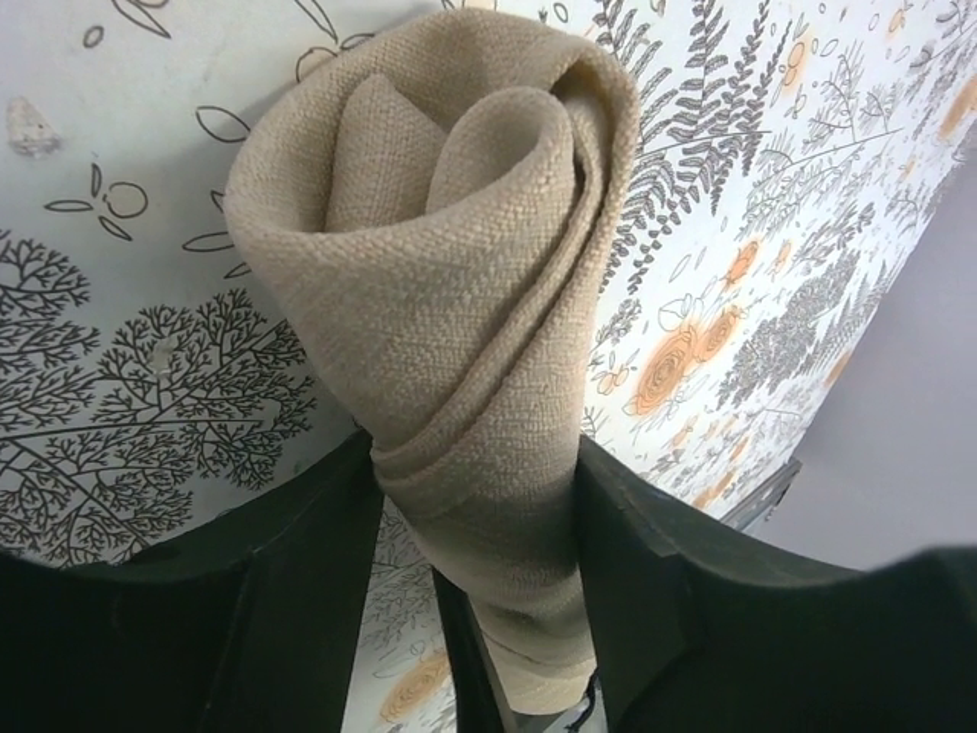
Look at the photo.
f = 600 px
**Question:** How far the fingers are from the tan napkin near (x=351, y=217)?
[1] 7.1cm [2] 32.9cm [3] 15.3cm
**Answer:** [1] 7.1cm

